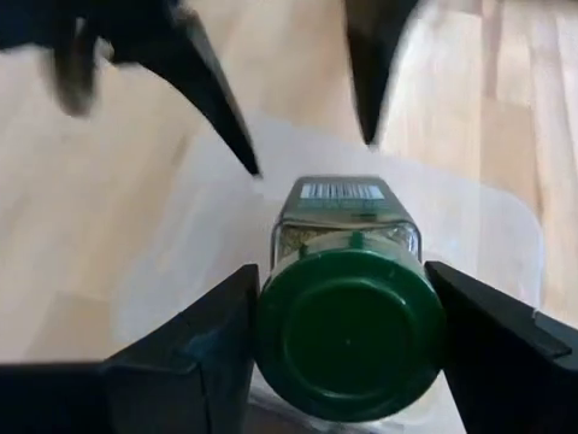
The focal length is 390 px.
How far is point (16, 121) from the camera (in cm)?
30.5
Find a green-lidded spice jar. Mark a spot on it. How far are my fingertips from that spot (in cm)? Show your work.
Where the fingertips would meet: at (340, 284), depth ≈ 10.9 cm
Green-lidded spice jar: at (348, 316), depth ≈ 8.3 cm
Forward = object depth − fingertip depth = 8.3 − 10.9 = -2.6 cm
Right of the fingertips ≈ -0.1 cm
Down from the fingertips ≈ 0.2 cm
Total distance = √(forward² + right² + down²) = √((-2.6)² + (-0.1)² + 0.2²) = 2.6 cm
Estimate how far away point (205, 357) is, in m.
0.063
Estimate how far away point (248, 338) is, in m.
0.089
